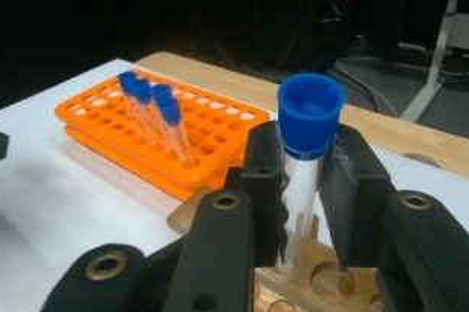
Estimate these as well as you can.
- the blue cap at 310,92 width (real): 0.013m
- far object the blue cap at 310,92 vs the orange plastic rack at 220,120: the orange plastic rack
